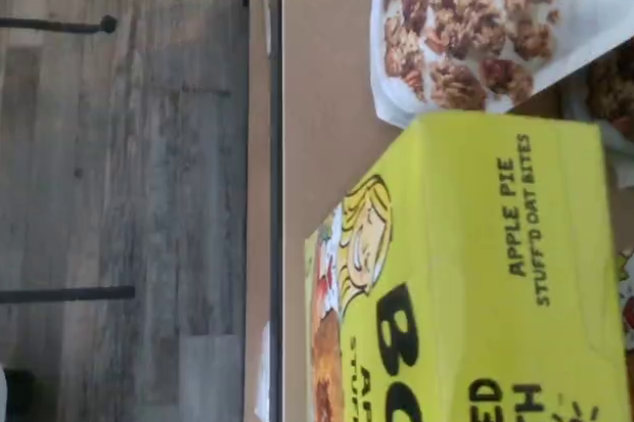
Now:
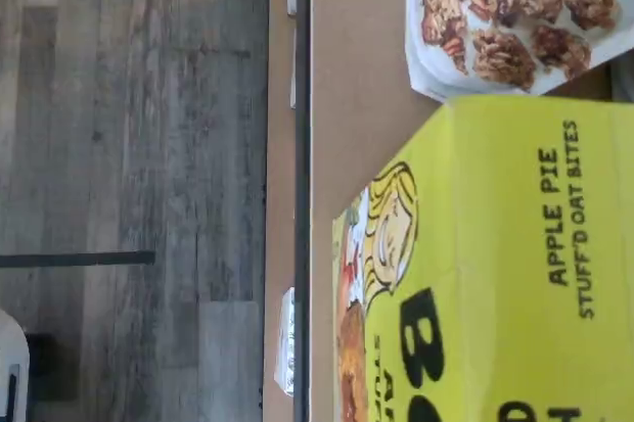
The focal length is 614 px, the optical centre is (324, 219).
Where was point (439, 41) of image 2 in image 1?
[400, 73]
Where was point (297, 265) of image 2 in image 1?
[272, 286]
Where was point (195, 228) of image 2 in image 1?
[176, 262]
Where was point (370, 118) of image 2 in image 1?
[339, 144]
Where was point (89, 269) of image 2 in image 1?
[69, 305]
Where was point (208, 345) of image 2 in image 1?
[188, 381]
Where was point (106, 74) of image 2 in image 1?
[89, 112]
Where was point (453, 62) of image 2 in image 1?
[413, 93]
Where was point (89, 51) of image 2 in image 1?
[72, 90]
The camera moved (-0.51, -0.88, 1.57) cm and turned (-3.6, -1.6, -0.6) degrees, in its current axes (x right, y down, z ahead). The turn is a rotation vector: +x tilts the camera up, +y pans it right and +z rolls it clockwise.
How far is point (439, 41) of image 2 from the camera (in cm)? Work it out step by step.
Match in image 1: (400, 73)
Lens distortion: small
Without the rotation = (400, 73) rotated by (3.6, 1.6, 0.6) degrees = (421, 32)
Shift in x = 421 - 439 = -18 px
Pixels from centre = 421 - 324 = 97 px
Depth = (focal length × move right - pixels from centre × move ahead) / shift = (614 × (-0.51) - 97 × 1.57) / (-18) = (-313.14 - 152.29) / (-18) = -465.43 / (-18) = 25.9 cm
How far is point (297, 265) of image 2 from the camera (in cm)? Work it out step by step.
Match in image 1: (272, 286)
Lens distortion: small
Without the rotation = (272, 286) rotated by (3.6, 1.6, 0.6) degrees = (289, 247)
Shift in y = 247 - 265 = -18 px
Pixels from centre = 247 - 219 = 28 px
Depth = (focal length × move down - pixels from centre × move ahead) / shift = (614 × (-0.88) - 28 × 1.57) / (-18) = (-540.32 - 43.96) / (-18) = -584.28 / (-18) = 32.5 cm
